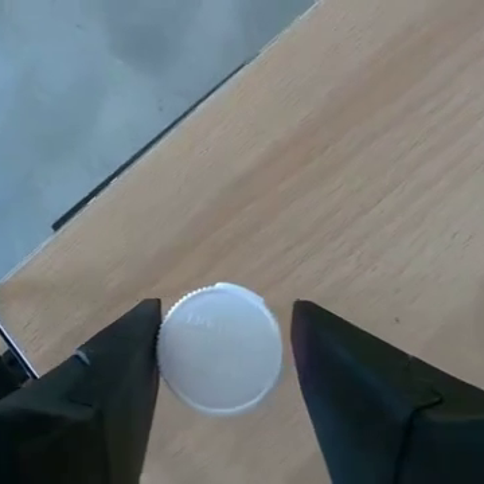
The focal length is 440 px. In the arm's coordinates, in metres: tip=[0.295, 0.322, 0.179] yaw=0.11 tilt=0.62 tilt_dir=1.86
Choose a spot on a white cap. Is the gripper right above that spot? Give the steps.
White cap: pixel (221, 338)
Going straight down, the gripper lands at: (235, 321)
Error right in the picture ≈ -0.002 m
Error up in the picture ≈ -0.005 m
Picture right, in the arm's axes = (cos(yaw), sin(yaw)) = (cos(0.11), sin(0.11)) = (0.994, 0.110)
Picture up, in the arm's axes = (-sin(yaw), cos(yaw)) = (-0.110, 0.994)
Move = error right · picture right + error up · picture up = -0.002 · (0.994, 0.110) + (-0.005) · (-0.110, 0.994) = (-0.001, -0.005) m
Target = tip + move = (0.295, 0.322) + (-0.001, -0.005) = (0.294, 0.317) m
Distance to move = √((-0.001)² + (-0.005)²) = 0.005 m
Lined up (within 0.02 m)? 0.005 < 0.02, so yes
